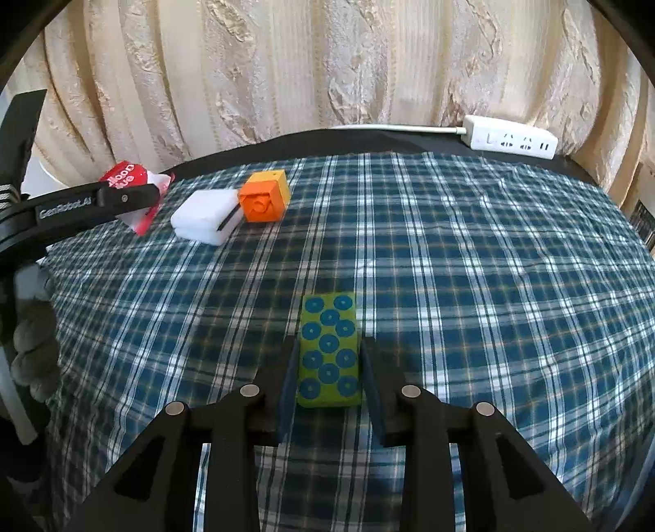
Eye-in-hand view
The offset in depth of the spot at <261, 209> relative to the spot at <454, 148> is -66mm.
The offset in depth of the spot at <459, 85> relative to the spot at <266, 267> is 56mm.
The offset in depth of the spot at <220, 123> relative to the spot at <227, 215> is 116mm.
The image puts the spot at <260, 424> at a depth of 63mm.
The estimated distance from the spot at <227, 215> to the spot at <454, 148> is 284mm.
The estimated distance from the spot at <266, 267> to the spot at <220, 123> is 290mm.
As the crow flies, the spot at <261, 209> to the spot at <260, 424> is 175mm.
